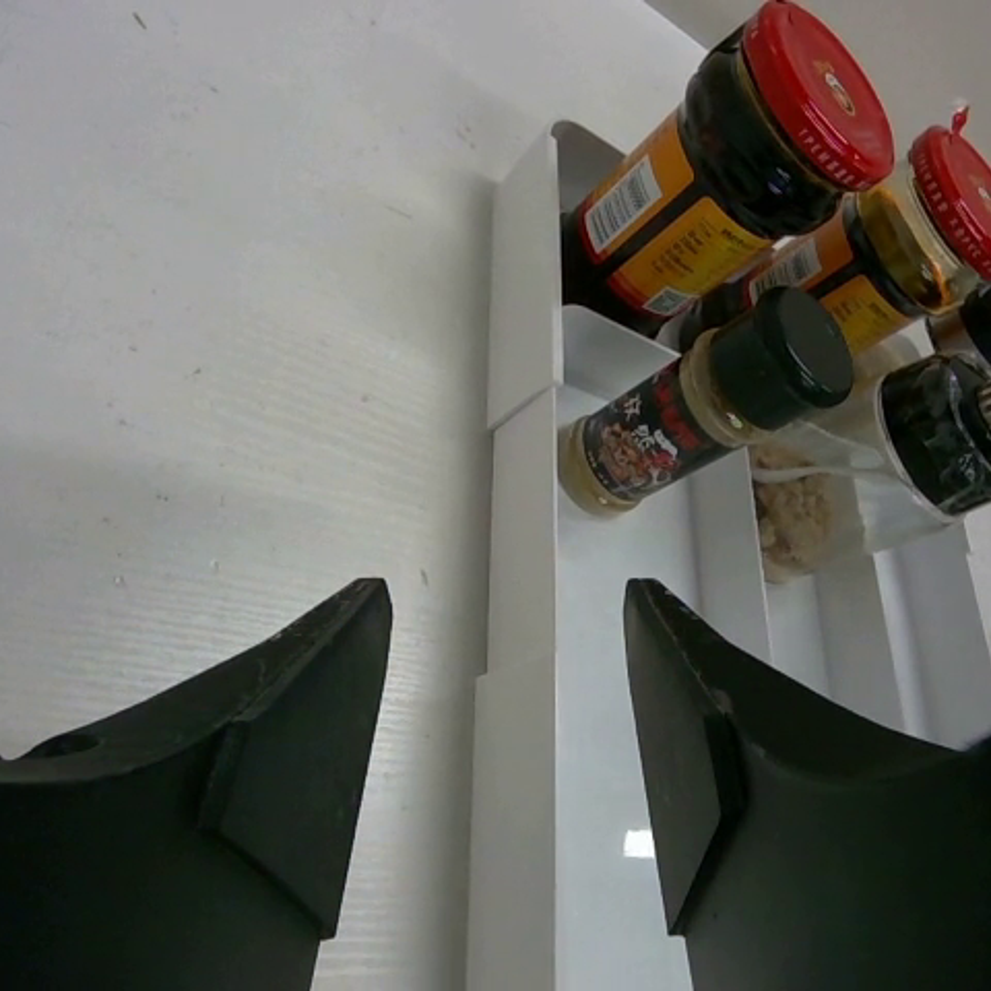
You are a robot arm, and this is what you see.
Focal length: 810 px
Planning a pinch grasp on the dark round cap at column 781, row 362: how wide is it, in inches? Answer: 1.6
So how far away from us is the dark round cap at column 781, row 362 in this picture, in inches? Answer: 9.0
